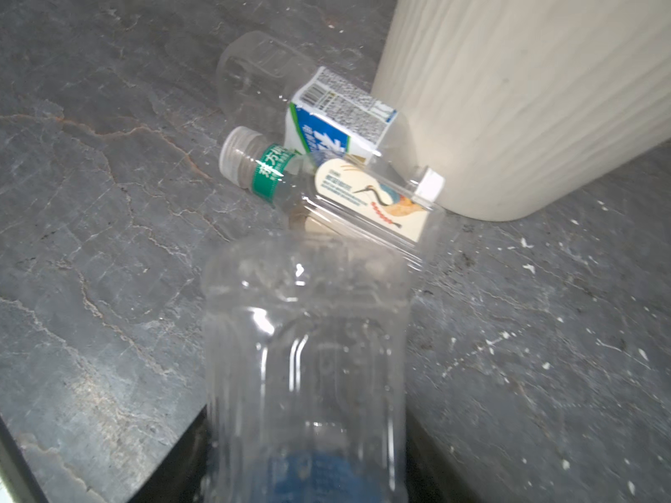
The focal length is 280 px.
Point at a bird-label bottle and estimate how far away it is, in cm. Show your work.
Pixel: (333, 196)
Opposite edges: (222, 150), (438, 225)
Size in pixels = √((438 - 222)² + (225 - 150)²) = 229 px
Physical size ≈ 15.9 cm
Depth = focal length · physical size / size in pixels = 280 · 15.9 / 229 = 19.4 cm
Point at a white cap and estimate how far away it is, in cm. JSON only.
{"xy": [240, 137], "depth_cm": 20.5}
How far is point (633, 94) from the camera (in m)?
0.147
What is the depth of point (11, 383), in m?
0.167
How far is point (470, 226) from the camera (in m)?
0.267
